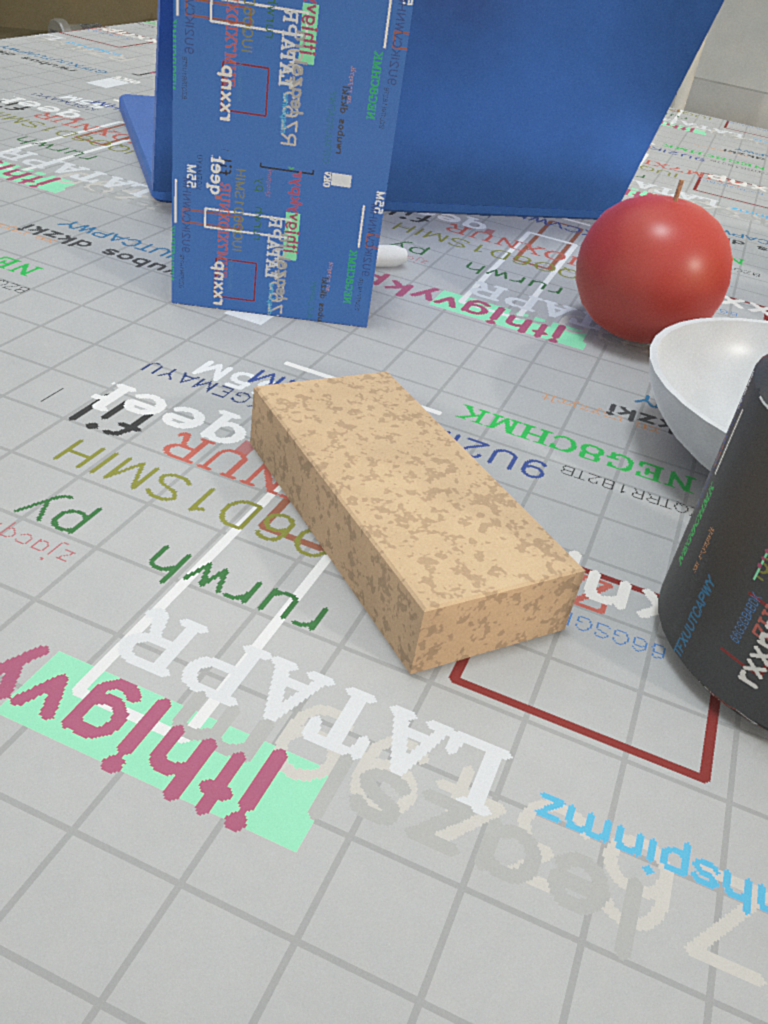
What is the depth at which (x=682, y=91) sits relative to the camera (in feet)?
7.43

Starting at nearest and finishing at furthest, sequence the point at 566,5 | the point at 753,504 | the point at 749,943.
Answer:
the point at 749,943
the point at 753,504
the point at 566,5

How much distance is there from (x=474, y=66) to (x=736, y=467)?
38.5 cm

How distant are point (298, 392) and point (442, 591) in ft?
0.38

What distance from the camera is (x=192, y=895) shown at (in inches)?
7.79

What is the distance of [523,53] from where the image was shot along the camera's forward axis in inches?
21.13

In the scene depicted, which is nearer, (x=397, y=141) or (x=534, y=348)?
(x=534, y=348)

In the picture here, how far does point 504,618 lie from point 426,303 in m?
0.26

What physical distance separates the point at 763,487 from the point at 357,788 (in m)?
0.13

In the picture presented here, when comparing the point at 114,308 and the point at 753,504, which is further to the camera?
the point at 114,308

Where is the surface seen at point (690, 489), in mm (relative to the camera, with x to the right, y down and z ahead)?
(125, -9, 369)

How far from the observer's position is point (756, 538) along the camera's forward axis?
24.1 centimetres

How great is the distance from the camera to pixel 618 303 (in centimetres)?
45.2

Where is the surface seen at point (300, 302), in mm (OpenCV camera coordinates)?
(-41, -103, 441)

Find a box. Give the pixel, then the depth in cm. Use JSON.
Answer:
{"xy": [412, 519], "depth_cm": 27.9}

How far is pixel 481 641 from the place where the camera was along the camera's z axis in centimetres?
26.8

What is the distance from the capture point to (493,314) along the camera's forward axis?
1.603 ft

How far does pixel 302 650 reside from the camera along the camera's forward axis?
0.26m
